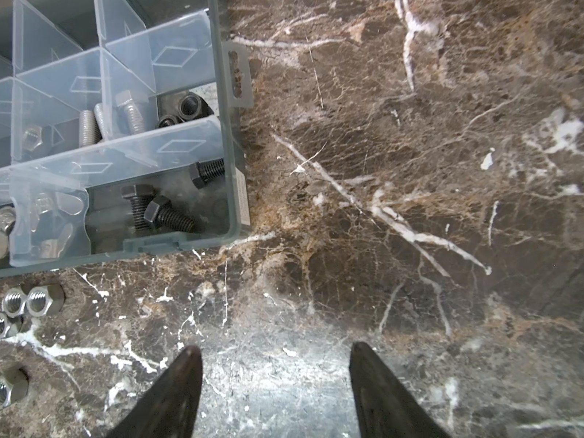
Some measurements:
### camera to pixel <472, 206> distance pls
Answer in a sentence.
The image puts pixel <472, 206> at a depth of 0.171 meters.

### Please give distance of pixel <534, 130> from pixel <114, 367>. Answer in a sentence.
The straight-line distance between pixel <534, 130> and pixel <114, 367> is 0.346 meters.

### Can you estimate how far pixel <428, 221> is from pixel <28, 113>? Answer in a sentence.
From pixel <28, 113> to pixel <428, 221> it is 0.290 meters.

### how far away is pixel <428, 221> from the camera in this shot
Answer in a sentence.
From where the picture was taken, pixel <428, 221> is about 0.173 meters away.

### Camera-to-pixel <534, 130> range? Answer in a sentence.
Relative to the camera, pixel <534, 130> sits at a depth of 0.170 meters.

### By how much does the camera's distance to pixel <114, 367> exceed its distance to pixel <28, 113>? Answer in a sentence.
The distance from the camera to pixel <114, 367> exceeds that to pixel <28, 113> by 0.028 meters.

